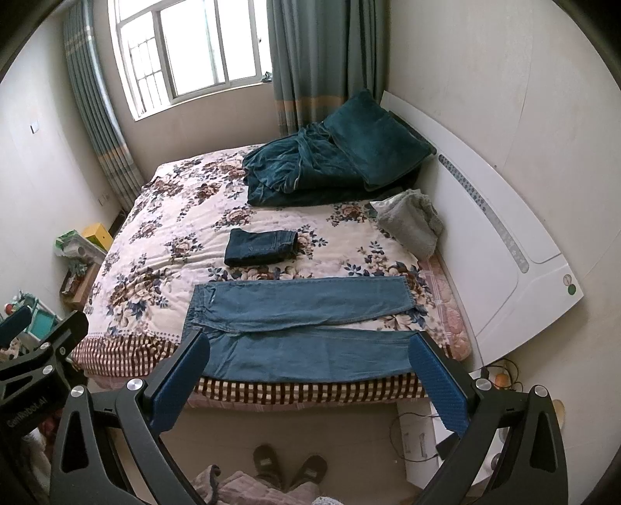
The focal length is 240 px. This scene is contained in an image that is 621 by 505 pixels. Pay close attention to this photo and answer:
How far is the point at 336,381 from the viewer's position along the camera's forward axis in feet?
2.471

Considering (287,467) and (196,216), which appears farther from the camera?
(196,216)

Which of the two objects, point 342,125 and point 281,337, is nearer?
point 281,337

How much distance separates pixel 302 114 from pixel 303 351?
1.883 meters

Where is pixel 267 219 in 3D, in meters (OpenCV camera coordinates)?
(-0.226, -0.237, 1.305)

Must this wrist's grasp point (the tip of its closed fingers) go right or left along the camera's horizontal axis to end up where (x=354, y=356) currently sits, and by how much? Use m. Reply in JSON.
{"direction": "right", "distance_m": 0.168}

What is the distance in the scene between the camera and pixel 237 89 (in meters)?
1.716

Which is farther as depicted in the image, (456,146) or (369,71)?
(369,71)

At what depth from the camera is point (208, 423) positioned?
3.751ft

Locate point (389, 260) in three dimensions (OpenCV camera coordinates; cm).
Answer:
(38.0, -0.8, 107.4)

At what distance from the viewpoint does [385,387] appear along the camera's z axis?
755 mm

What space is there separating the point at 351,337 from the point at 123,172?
296.6cm

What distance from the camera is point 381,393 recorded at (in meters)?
0.749

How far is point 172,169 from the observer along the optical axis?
6.308 feet

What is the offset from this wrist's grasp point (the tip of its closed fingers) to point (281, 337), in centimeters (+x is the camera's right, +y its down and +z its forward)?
(-10.0, 25.2, 75.1)

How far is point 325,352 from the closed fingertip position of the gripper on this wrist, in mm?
762

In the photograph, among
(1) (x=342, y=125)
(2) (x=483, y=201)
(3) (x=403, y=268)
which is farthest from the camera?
(1) (x=342, y=125)

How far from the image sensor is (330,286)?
1009 mm

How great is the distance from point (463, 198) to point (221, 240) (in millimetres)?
1243

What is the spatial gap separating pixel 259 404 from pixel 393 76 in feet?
7.224

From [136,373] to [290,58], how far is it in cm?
229.2

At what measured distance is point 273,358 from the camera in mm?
826

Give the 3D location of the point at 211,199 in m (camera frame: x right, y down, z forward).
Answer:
(-0.653, -0.426, 1.494)

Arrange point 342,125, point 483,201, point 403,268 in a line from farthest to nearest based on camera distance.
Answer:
point 342,125, point 403,268, point 483,201

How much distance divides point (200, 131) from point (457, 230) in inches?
94.28

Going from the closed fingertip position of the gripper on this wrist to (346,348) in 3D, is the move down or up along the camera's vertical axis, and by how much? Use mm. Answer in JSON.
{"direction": "down", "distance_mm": 281}

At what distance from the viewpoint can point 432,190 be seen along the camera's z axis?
116.7cm
